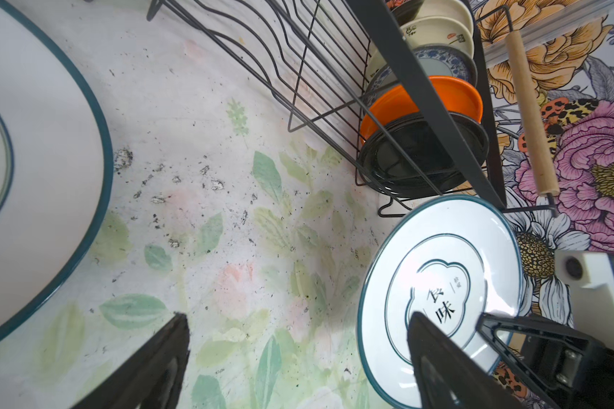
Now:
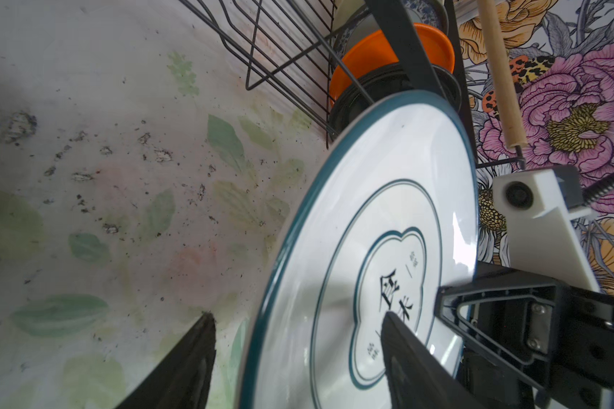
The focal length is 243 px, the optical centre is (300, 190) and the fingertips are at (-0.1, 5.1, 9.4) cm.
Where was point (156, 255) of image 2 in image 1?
[205, 269]
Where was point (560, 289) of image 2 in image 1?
[593, 345]
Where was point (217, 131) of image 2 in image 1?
[261, 164]
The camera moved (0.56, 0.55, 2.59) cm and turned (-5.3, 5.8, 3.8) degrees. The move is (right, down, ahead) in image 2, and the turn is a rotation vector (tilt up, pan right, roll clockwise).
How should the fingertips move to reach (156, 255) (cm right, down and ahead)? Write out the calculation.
In image 1: (205, 269)
Lens distortion: small
With the camera's turn undone = (205, 269) rotated by (5.3, -5.8, -3.8) degrees = (183, 255)
Shift in x = 183 - 156 = 27 px
Pixels from centre = 183 - 300 = -117 px
Depth = (focal length × move right - pixels from centre × move ahead) / shift = (243 × 0.56 - (-117) × 2.59) / 27 = (136.08 - (-303.03)) / 27 = 439.11 / 27 = 16.3 cm
Right of the camera ≈ -9.6 cm
Down from the camera ≈ 4.1 cm
Offset = (right, down, depth) - fingertips = (-9.6, 4.1, 16.3) - (-0.1, 5.1, 9.4) = (-9.5, -1.0, 6.9) cm
Would the fingertips close on that exact spot? no
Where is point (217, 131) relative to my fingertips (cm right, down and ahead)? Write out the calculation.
In image 1: (261, 164)
Lens distortion: small
With the camera's turn undone = (261, 164) rotated by (5.3, -5.8, -3.8) degrees = (232, 144)
Shift in x = 232 - 217 = 15 px
Pixels from centre = 232 - 300 = -68 px
Depth = (focal length × move right - pixels from centre × move ahead) / shift = (243 × 0.56 - (-68) × 2.59) / 15 = (136.08 - (-176.12)) / 15 = 312.2 / 15 = 20.8 cm
Right of the camera ≈ -7.0 cm
Down from the camera ≈ -4.7 cm
Offset = (right, down, depth) - fingertips = (-7.0, -4.7, 20.8) - (-0.1, 5.1, 9.4) = (-6.9, -9.8, 11.4) cm
Would the fingertips close on that exact spot? no
